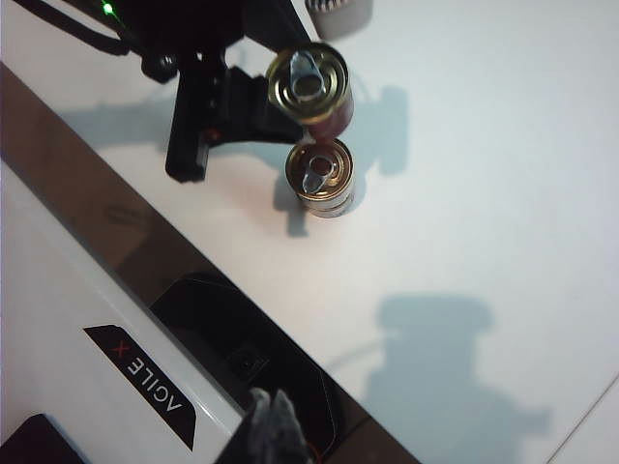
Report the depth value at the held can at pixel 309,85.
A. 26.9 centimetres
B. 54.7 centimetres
A.
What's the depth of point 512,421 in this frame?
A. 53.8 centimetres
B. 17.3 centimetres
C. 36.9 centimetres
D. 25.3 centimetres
C.
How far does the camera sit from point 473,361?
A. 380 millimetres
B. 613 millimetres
A.
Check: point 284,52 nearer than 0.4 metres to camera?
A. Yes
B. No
A.
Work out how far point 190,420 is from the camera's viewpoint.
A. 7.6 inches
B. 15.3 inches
B.
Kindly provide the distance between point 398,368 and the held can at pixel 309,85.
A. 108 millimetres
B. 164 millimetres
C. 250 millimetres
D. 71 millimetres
C.
